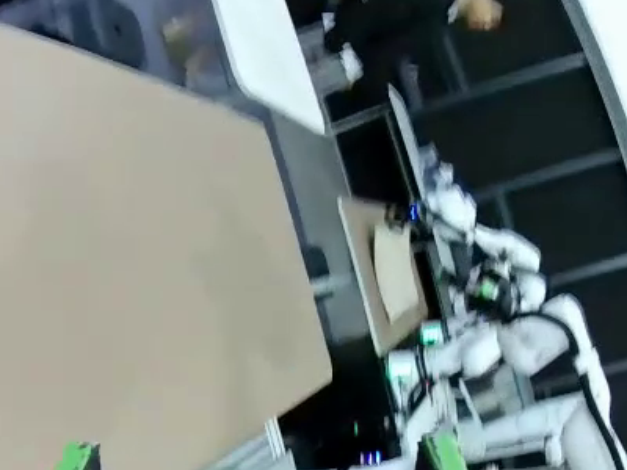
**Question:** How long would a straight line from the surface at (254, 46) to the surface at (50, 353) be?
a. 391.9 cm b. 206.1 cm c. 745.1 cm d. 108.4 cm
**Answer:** d

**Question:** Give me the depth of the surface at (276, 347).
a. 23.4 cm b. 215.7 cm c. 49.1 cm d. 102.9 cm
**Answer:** d

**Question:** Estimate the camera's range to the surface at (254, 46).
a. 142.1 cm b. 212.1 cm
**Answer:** a

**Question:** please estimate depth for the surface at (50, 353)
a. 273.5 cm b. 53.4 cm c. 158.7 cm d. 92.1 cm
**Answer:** b

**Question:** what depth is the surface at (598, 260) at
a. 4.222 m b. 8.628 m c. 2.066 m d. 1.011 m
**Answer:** a

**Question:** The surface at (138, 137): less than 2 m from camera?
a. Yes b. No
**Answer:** a

